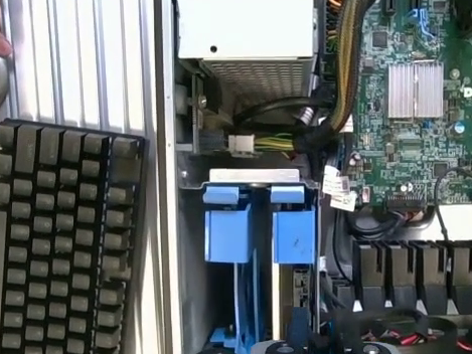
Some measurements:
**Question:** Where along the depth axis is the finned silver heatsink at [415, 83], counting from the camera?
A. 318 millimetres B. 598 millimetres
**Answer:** A

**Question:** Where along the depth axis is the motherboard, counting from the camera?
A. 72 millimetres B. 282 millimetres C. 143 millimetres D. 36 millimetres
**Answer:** B

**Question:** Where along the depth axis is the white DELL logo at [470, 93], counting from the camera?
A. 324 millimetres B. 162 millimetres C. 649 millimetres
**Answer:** A

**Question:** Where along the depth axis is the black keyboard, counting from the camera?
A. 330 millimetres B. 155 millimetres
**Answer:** A

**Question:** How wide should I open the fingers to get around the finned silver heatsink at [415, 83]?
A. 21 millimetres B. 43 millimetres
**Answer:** B

